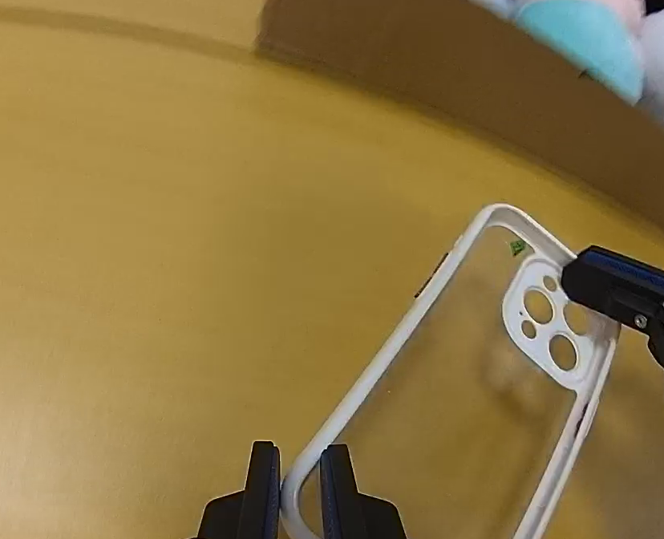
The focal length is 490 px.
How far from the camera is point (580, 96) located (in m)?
0.26

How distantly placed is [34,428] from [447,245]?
189 millimetres

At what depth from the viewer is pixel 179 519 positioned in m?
0.13

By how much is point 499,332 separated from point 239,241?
12.1 centimetres

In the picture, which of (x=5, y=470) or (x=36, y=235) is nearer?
(x=5, y=470)

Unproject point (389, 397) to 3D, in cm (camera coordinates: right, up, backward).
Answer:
(2.2, -4.7, -17.7)

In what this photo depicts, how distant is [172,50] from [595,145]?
0.26 metres

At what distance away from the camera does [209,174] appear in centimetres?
20.2

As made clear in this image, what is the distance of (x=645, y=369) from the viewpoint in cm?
24.9

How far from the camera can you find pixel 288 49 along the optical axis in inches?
10.08

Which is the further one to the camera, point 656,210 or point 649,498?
point 656,210

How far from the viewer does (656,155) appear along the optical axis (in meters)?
0.28

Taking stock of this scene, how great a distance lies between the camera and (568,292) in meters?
0.18

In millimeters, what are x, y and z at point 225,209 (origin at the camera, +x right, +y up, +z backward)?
(-42, 24, -195)

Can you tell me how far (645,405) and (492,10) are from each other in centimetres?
22.8

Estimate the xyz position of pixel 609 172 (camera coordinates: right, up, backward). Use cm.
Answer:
(19.6, 7.3, -30.5)

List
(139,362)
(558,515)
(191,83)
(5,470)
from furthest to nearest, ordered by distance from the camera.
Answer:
1. (191,83)
2. (558,515)
3. (139,362)
4. (5,470)

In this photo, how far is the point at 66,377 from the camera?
13.8cm

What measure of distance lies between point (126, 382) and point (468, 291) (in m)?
0.15

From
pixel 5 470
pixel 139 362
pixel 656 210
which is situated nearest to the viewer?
pixel 5 470

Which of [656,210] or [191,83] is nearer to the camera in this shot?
[191,83]

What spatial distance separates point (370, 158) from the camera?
0.797 ft

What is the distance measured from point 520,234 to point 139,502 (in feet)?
0.55
